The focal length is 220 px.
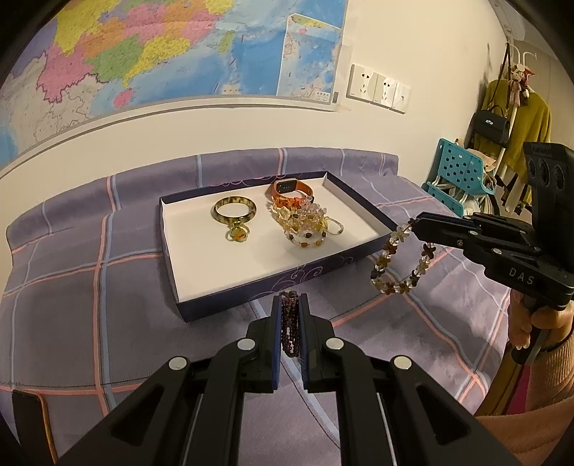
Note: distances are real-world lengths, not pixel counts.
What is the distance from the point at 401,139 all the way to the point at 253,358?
2.445 feet

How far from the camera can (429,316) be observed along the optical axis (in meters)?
0.215

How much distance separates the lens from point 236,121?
0.351 m

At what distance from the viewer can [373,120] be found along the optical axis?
0.487m

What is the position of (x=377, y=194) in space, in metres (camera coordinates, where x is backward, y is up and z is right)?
(-0.429, 0.114, 0.192)

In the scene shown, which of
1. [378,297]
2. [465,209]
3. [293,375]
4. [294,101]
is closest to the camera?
[293,375]

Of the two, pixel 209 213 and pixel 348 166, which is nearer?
pixel 209 213

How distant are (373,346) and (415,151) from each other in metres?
0.755

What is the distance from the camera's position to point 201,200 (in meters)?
0.304

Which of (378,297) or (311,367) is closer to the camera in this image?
(311,367)

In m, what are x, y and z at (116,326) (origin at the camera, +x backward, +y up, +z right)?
(-0.155, -0.076, -0.166)

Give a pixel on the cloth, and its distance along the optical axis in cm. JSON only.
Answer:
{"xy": [107, 286], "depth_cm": 18.1}

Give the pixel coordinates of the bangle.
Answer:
[234, 210]

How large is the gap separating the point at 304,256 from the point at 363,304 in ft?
0.298

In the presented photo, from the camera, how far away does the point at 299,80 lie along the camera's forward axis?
342 millimetres

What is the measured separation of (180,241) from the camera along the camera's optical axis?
0.827 ft

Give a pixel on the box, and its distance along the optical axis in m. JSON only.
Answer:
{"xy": [272, 286], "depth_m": 0.209}

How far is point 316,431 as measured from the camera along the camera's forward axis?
0.124 m

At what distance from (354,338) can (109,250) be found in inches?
12.19

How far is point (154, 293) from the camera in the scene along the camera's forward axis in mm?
193
